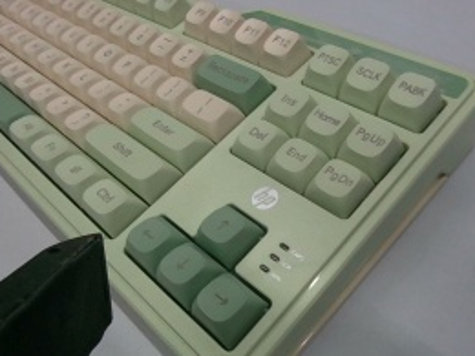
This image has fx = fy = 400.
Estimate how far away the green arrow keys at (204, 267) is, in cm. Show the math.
Real size ≈ 3.6 cm
Endpoints: (174, 298), (251, 220)
Apparent size = √((251 - 174)² + (298 - 220)²) = 110 px
Depth = focal length × real size / apparent size = 400 × 3.6 / 110 = 13.1 cm
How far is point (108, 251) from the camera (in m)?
0.14
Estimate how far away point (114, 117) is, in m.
0.18
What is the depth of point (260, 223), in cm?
14.0
